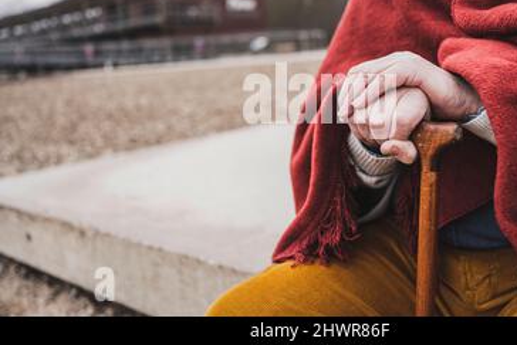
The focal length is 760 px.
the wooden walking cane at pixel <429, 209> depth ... 99 centimeters
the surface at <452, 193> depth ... 107 centimeters
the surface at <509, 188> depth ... 93 centimeters
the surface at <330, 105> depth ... 109 centimeters
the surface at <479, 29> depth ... 103 centimeters
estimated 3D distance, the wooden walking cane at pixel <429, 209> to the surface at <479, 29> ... 25 centimeters
